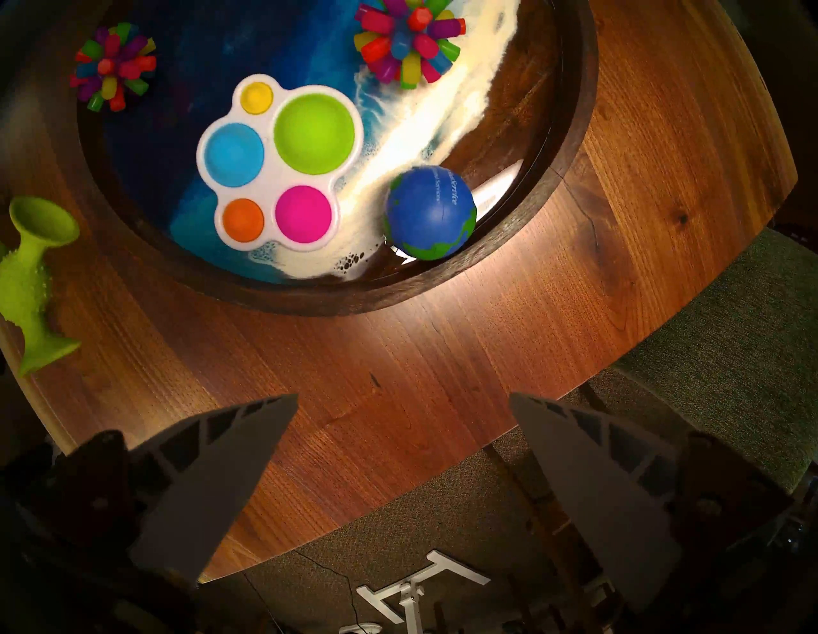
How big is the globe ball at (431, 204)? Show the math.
Actual size ≈ 6.0 cm
Endpoints: (428, 260), (434, 166)
Size in the image = √((434 − 428)² + (260 − 166)²) = 94 px
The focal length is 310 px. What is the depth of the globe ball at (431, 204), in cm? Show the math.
Depth = focal length × actual size / size in the image = 310 × 6.0 / 94 = 19.8 cm
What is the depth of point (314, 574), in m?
1.34
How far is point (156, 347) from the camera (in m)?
0.27
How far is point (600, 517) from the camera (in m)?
0.06
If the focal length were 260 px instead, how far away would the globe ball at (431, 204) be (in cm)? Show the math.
Depth = focal length × actual size / size in the image = 260 × 6.0 / 94 = 16.6 cm
